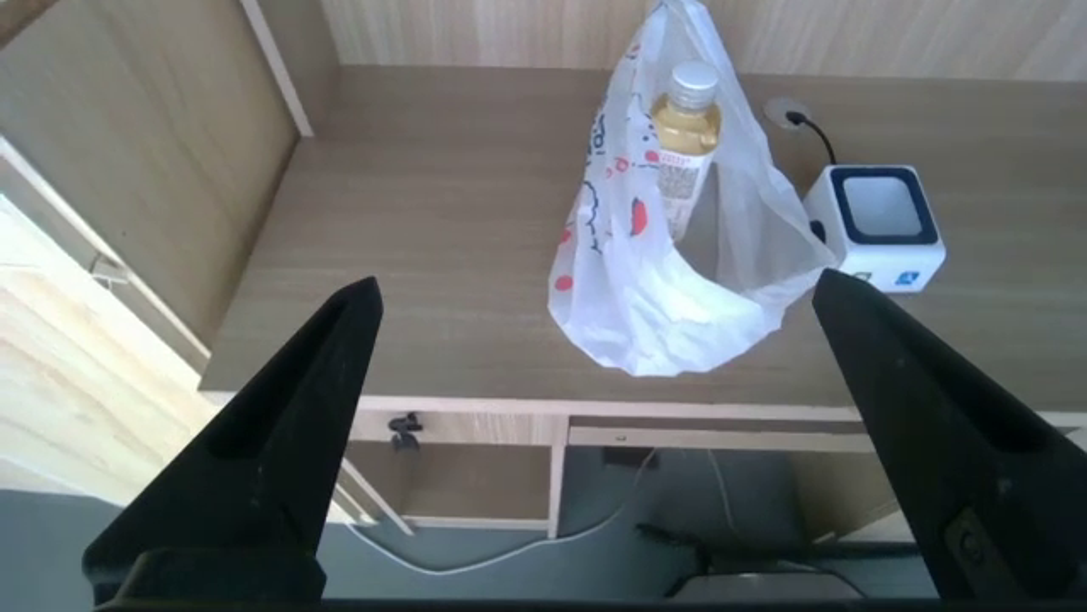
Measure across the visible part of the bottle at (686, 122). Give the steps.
Real size: about 12.7 cm
Edges: (682, 63), (694, 208)
Size in pixels = sqrt((694 - 682)^2 + (208 - 63)^2) = 145 px
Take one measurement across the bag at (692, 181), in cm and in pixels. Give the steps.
Real size: about 23.8 cm
Edges: (558, 251), (767, 144)
Size in pixels = sqrt((767 - 558)^2 + (251 - 144)^2) = 235 px
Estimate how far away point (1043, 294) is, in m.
0.549
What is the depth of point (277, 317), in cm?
52.2
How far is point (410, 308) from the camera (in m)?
0.528
